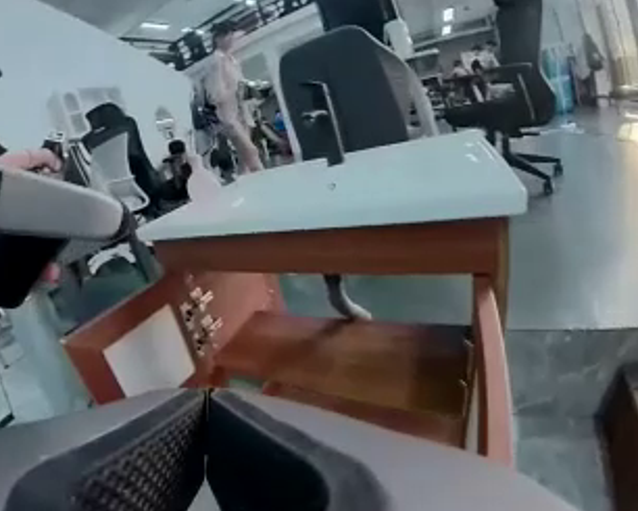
What distance is the spot at pixel (322, 157) from the camera at? (in inches)
approx. 44.6 in
Which is at less depth: the spot at pixel (440, 353) or the spot at pixel (30, 92)?
the spot at pixel (440, 353)
Compared with the spot at pixel (478, 163), is the spot at pixel (190, 245) farther from the camera? Answer yes or no.
yes
Where along the depth axis is the spot at pixel (67, 94), counting from the camera? (in inches)
approx. 108.8 in
depth from camera for the spot at pixel (278, 324)
(in inches)
approx. 32.4 in
